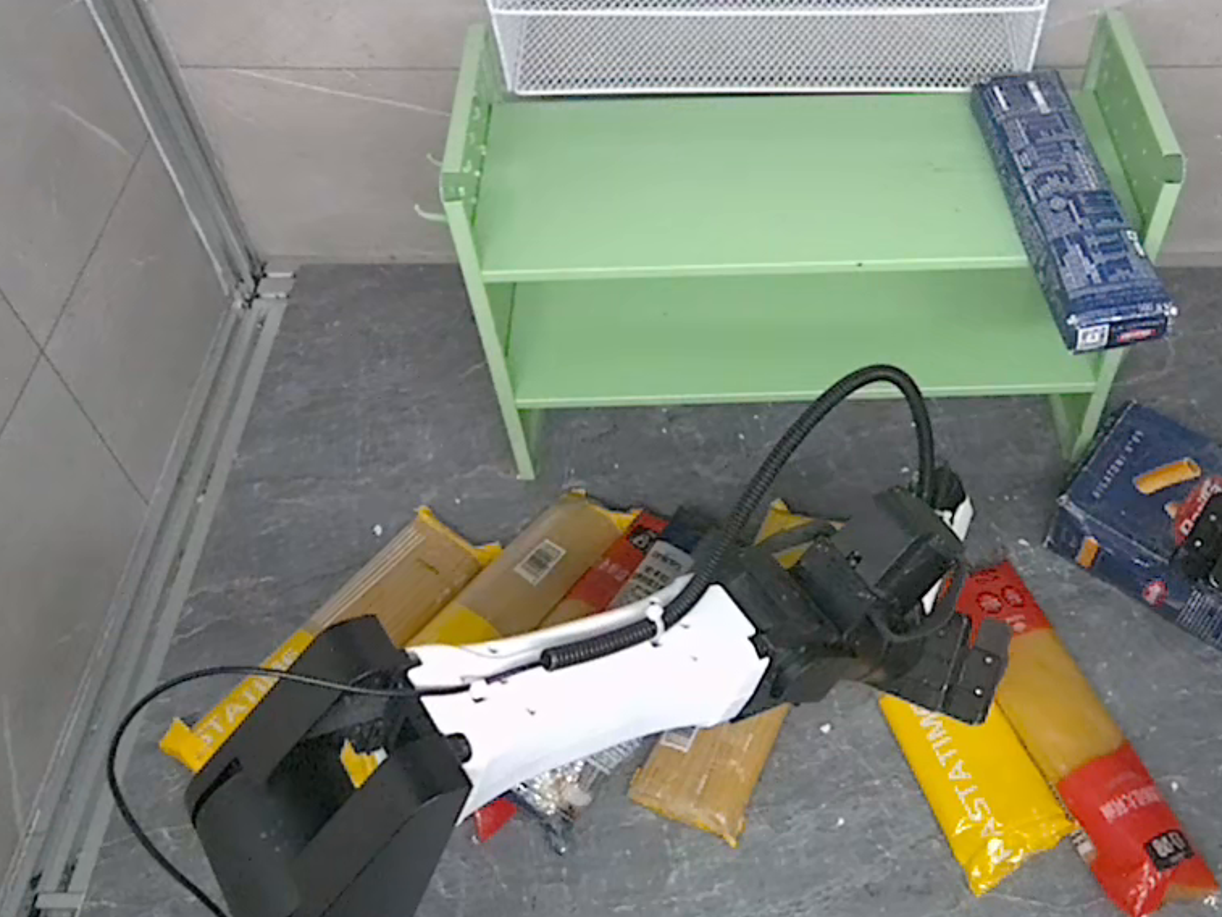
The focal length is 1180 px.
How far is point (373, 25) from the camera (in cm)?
103.6
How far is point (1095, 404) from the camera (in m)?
1.00
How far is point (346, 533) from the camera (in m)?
1.03
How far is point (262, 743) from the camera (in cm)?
48.0
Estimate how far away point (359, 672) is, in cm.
47.3
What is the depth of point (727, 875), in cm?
84.4
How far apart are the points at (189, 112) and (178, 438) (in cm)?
31.6
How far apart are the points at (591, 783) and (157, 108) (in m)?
0.72
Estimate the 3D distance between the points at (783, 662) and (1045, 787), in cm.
37.0
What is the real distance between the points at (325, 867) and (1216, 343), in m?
0.98
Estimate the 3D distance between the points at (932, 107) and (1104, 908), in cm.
61.3
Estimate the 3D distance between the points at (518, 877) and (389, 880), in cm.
42.6
